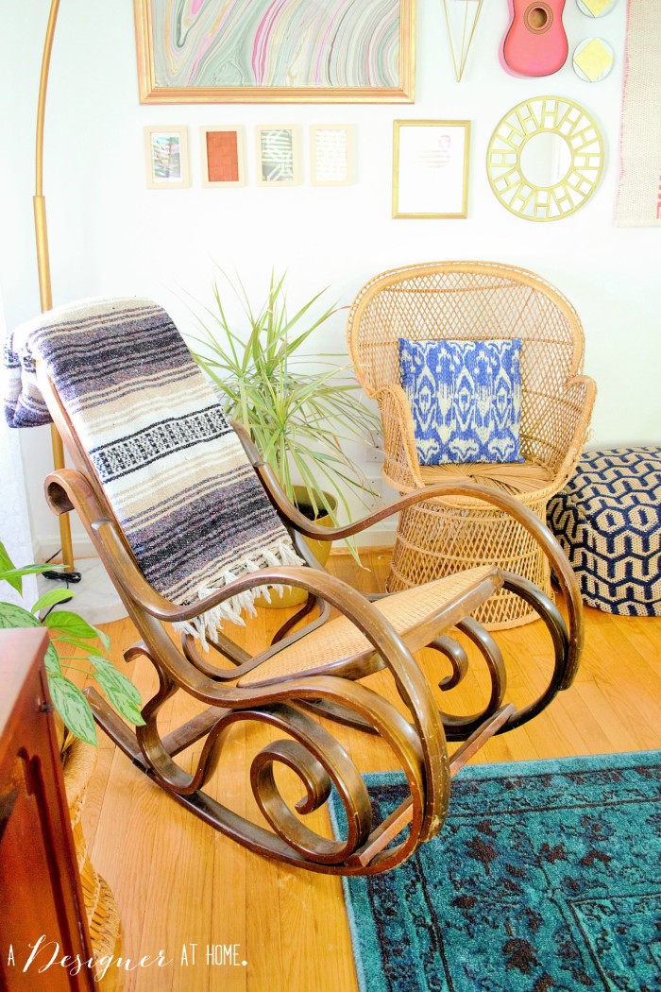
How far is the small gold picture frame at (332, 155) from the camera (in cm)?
275.4
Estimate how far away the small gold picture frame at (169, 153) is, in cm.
271.7
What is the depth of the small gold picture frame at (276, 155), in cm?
274.8
